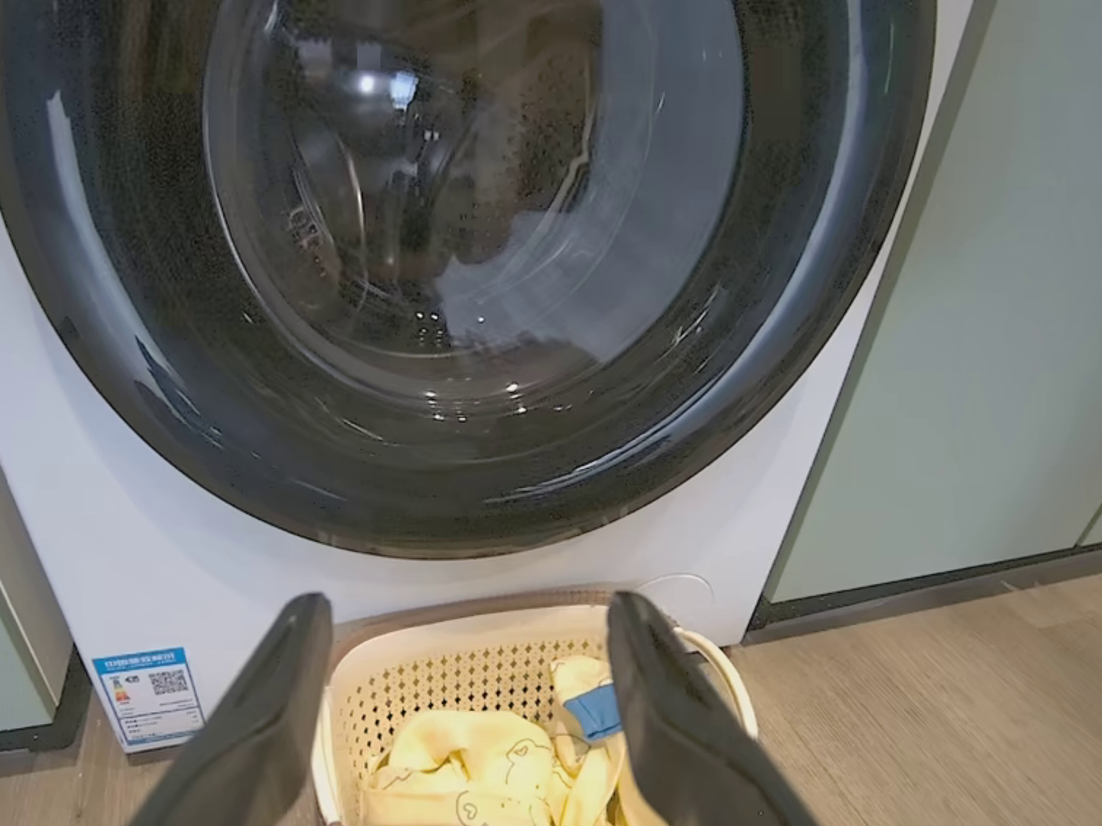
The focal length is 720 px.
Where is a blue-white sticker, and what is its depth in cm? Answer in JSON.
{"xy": [146, 679], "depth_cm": 56.3}
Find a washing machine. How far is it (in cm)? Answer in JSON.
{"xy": [405, 267], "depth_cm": 43.7}
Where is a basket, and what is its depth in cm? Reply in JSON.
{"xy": [456, 657], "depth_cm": 60.5}
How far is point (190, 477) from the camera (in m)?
0.432
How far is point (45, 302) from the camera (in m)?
0.359
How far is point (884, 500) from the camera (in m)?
0.661
